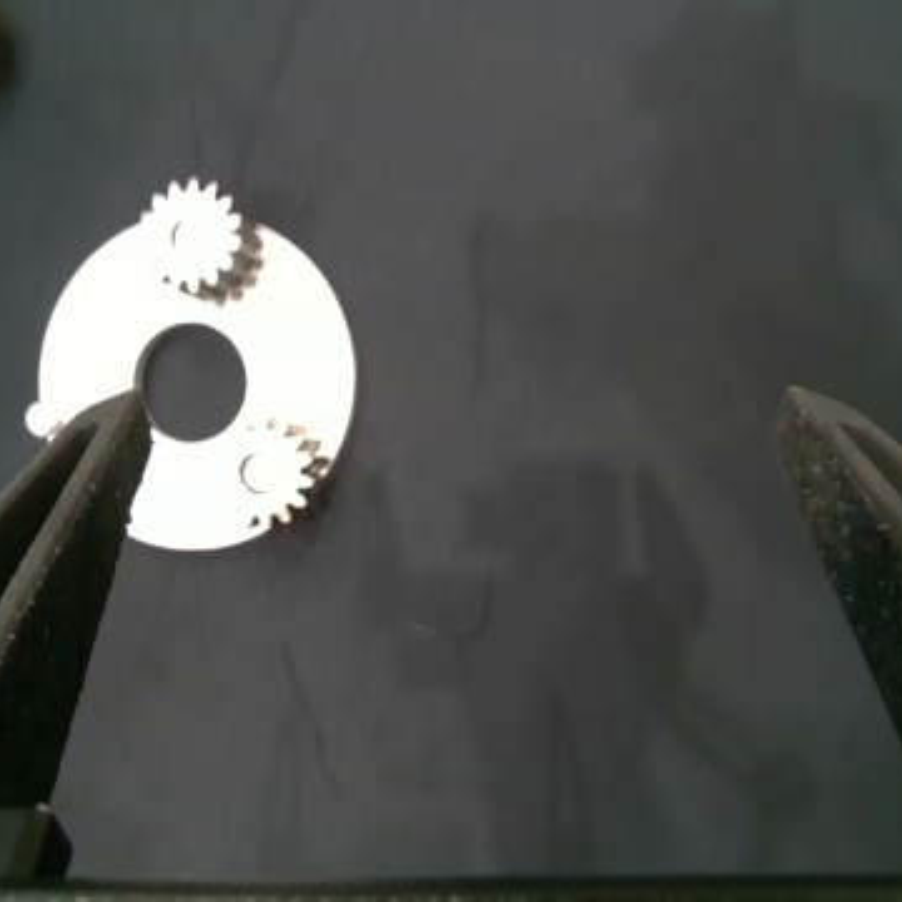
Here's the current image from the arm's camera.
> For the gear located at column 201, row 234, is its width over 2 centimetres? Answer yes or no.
yes
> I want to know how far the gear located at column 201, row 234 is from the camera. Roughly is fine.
12 inches
